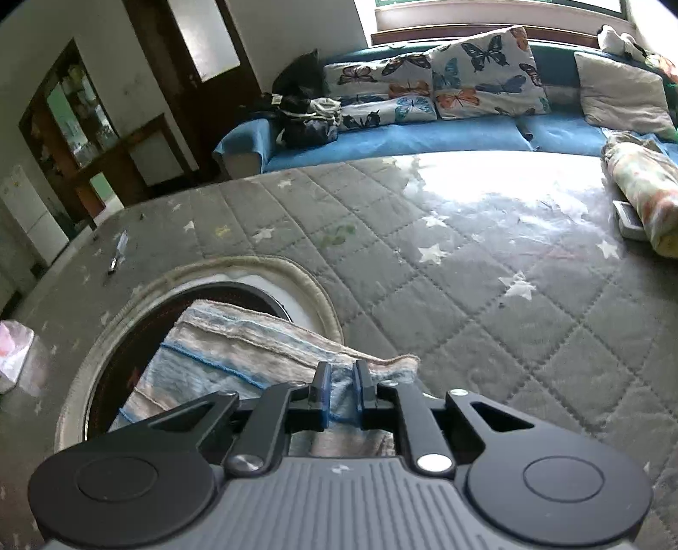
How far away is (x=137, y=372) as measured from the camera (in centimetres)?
25.0

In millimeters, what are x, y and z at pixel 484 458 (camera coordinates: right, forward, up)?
(30, 54, -38)

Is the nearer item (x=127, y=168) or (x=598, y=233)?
(x=598, y=233)

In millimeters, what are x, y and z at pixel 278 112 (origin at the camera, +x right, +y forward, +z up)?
(-283, 1357, 769)

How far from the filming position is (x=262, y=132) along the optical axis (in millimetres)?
1311

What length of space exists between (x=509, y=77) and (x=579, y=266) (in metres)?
1.539

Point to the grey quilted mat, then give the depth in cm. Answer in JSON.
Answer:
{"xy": [469, 296], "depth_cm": 20.8}

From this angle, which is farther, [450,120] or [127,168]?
[127,168]

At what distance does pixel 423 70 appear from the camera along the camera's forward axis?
4.383 feet

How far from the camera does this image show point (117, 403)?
22.6 centimetres

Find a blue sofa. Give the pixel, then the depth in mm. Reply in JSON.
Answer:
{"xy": [426, 137], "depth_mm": 1200}

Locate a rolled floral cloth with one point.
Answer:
(645, 202)

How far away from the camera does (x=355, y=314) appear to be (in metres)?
0.224

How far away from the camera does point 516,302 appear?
0.631ft

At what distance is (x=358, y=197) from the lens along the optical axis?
33.8 cm

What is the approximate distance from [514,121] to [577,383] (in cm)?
145.4

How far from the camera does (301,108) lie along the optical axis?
1357 millimetres

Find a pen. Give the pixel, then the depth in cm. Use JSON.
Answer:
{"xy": [119, 253], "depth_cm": 44.4}

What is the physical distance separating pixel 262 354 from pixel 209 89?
2.660 metres

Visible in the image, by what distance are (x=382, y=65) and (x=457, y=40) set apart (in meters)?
0.424

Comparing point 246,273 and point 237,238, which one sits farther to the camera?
point 237,238
